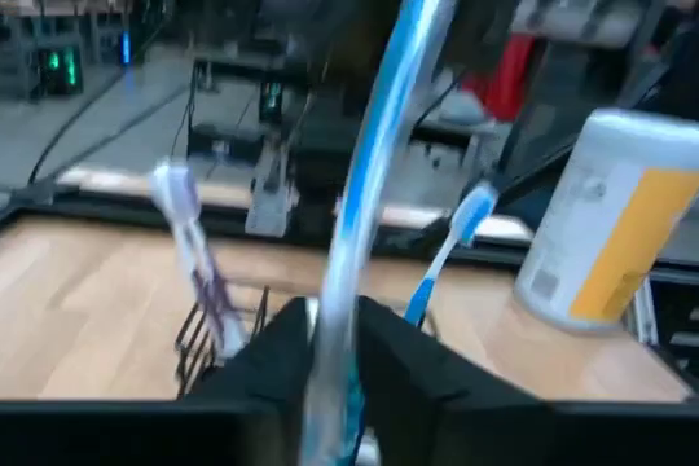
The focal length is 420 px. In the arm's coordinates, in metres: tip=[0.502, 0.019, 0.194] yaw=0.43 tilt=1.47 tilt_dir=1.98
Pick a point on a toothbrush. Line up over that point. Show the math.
Toothbrush: pixel (175, 196)
Spot straight below the gripper: (328, 310)
Offset right in the picture ≈ -0.066 m
Offset up in the picture ≈ 0.112 m
Picture right, in the arm's axes = (cos(yaw), sin(yaw)) = (cos(0.43), sin(0.43)) = (0.909, 0.417)
Picture up, in the arm's axes = (-sin(yaw), cos(yaw)) = (-0.417, 0.909)
Move = offset right × picture right + offset up × picture up = -0.066 × (0.909, 0.417) + 0.112 × (-0.417, 0.909) = (-0.107, 0.074) m
New position = tip + move = (0.502, 0.019) + (-0.107, 0.074) = (0.395, 0.093) m
Distance to move = √((-0.107)² + 0.074²) = 0.130 m
Lined up already (within 0.02 m)? 0.130 ≥ 0.02, so no
